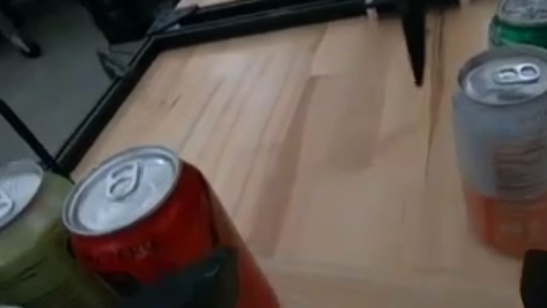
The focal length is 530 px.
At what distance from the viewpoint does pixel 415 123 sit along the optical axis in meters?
0.461

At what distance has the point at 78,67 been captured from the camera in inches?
120.17

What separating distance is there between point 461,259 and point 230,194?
0.218 m

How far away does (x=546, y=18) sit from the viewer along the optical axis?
0.293 meters

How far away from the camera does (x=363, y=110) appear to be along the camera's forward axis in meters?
0.504

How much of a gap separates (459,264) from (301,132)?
0.220 m

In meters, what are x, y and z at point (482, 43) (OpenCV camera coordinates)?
(0.211, -0.112, 0.516)

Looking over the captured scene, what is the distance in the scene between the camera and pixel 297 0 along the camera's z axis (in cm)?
70.9

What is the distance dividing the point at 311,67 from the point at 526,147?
13.93 inches

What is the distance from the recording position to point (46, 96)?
113.77 inches

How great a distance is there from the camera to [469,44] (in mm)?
522

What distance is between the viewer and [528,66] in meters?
0.270

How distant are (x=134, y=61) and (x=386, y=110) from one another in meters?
0.380

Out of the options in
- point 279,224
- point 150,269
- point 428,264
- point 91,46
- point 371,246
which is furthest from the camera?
point 91,46

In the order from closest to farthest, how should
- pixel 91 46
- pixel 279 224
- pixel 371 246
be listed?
pixel 371 246 → pixel 279 224 → pixel 91 46

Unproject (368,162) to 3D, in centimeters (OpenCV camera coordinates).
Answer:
(8.2, 0.7, 44.5)

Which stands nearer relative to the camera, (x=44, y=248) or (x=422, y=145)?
(x=44, y=248)

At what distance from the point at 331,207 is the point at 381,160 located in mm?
62

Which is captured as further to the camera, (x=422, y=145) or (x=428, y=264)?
(x=422, y=145)

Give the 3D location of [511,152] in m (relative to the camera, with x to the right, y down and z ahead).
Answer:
(0.127, -0.001, 0.269)

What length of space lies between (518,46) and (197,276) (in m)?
0.260

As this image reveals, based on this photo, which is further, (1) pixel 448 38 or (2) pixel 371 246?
(1) pixel 448 38

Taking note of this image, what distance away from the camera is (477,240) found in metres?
0.346
